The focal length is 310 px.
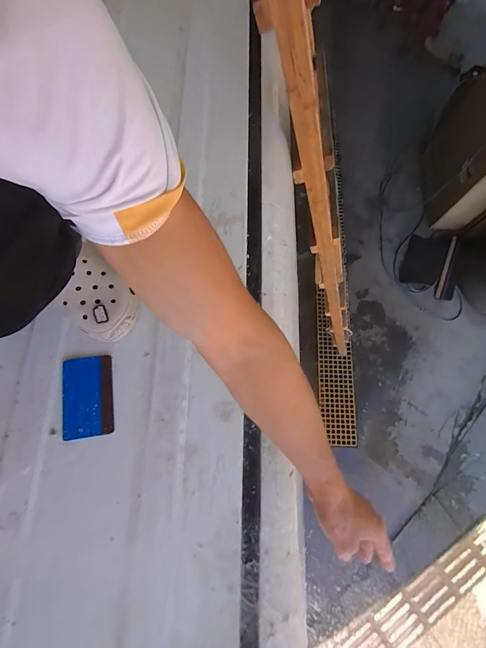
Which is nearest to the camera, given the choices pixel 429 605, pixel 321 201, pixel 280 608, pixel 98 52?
pixel 98 52

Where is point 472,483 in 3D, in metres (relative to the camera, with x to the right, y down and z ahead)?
(1.621, 1.128, 2.181)

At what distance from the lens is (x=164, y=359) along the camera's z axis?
1.740 feet

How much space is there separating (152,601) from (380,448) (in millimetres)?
2122

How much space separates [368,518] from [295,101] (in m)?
0.737

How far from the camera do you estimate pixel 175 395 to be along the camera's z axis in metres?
0.513

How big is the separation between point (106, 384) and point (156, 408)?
0.302ft

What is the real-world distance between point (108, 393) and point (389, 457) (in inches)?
87.99

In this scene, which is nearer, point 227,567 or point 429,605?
point 227,567

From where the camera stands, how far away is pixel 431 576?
203.9 centimetres

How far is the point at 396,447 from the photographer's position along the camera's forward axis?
2.172 meters

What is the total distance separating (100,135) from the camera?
143 mm

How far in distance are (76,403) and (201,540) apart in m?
0.286

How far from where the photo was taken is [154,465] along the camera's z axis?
48.1 centimetres

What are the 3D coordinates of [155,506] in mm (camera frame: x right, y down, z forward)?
(-134, 278, 471)

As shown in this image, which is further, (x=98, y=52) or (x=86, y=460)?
(x=86, y=460)

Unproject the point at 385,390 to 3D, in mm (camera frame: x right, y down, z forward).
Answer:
(1054, 492, 2286)

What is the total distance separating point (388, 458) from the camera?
2.164m

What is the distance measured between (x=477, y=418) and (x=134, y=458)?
8.768 feet

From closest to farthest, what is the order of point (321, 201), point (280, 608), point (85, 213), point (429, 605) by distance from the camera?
point (85, 213), point (280, 608), point (321, 201), point (429, 605)

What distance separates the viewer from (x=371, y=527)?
1.282 ft

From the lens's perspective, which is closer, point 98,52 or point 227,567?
point 98,52

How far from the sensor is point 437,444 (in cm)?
227.0
